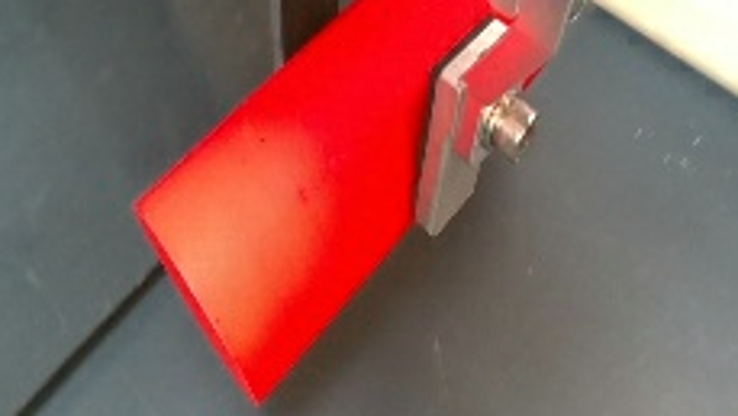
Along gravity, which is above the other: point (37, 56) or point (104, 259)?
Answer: point (37, 56)
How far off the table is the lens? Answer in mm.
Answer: about 167 millimetres
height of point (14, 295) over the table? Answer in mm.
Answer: about 26 millimetres
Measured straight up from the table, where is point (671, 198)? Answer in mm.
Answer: about 0 millimetres
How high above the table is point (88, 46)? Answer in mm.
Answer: about 52 millimetres
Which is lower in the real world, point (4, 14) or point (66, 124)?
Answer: point (66, 124)
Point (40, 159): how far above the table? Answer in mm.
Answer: about 42 millimetres
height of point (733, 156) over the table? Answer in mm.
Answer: about 0 millimetres
